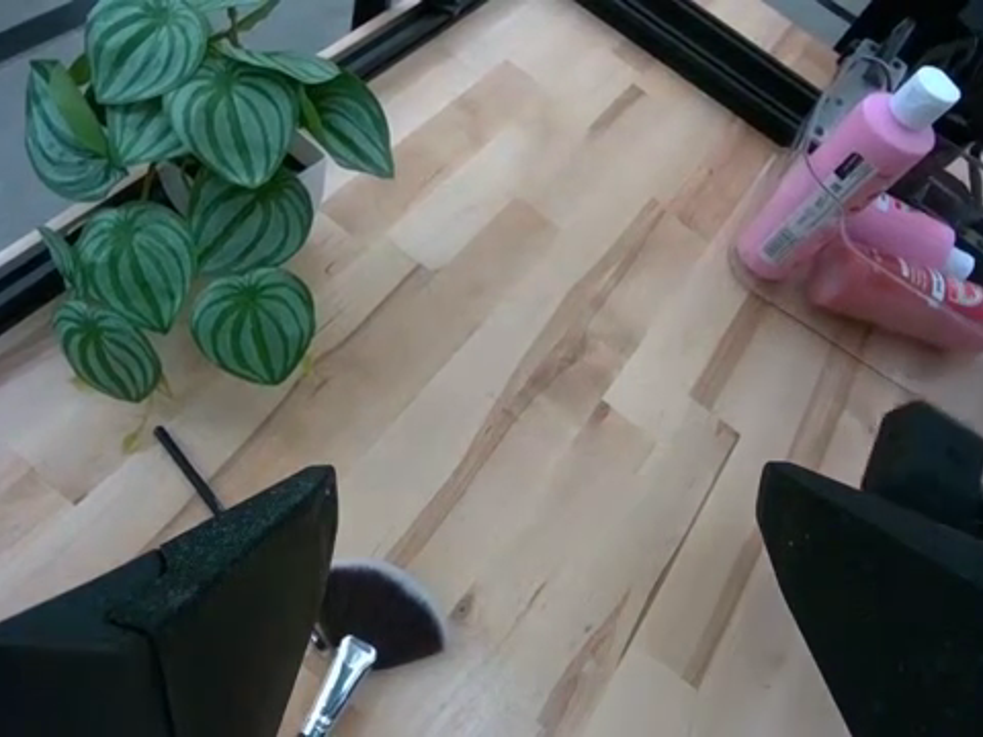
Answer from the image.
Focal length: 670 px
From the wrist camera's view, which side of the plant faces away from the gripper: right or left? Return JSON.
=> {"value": "left"}
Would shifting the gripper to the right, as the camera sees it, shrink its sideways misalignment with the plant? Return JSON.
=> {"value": "no"}
